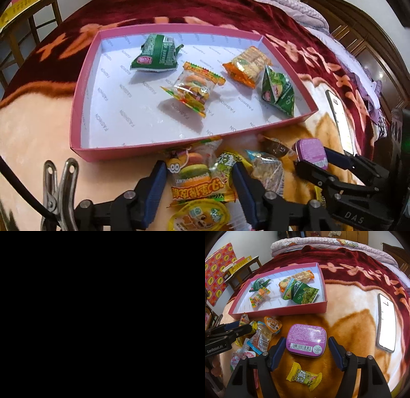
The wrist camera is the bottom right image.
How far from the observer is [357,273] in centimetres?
20.8

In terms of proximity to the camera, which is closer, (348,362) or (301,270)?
(348,362)

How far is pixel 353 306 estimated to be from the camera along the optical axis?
0.145 m

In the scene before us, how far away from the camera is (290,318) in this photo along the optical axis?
150 mm

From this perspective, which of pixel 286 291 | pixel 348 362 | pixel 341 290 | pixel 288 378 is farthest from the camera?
pixel 341 290

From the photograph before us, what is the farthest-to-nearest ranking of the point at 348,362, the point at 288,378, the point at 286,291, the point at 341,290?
the point at 341,290, the point at 286,291, the point at 288,378, the point at 348,362

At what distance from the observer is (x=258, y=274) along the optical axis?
33.3 centimetres

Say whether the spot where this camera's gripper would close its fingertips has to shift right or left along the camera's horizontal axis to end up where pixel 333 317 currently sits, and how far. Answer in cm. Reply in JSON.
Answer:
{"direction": "right", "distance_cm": 4.6}

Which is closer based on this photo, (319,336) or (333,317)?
(319,336)

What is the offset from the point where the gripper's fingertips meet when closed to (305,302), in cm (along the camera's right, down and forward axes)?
(-0.6, -6.3, 1.4)

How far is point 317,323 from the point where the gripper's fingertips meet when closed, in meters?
0.031

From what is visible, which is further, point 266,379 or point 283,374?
point 283,374

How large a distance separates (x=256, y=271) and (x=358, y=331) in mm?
667

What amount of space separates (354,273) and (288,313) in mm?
259

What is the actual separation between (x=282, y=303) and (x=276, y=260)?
0.517m

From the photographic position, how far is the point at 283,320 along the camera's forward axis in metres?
0.150

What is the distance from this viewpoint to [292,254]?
1.436ft

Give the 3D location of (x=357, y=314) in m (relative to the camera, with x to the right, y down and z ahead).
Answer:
(0.098, -0.006, 0.135)

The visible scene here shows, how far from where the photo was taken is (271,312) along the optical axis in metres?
0.138

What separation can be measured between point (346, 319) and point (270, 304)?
0.168 meters

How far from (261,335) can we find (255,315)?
6.1 centimetres

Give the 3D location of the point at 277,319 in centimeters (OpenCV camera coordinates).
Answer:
(-6.1, 0.5, 15.1)

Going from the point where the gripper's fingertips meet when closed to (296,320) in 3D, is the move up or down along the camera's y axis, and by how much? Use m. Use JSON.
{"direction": "up", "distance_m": 0.030}

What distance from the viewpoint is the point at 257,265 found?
1.229 meters

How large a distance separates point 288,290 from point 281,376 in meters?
0.156

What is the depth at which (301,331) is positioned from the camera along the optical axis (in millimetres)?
115

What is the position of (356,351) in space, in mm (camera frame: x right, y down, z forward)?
(79, 54, 102)
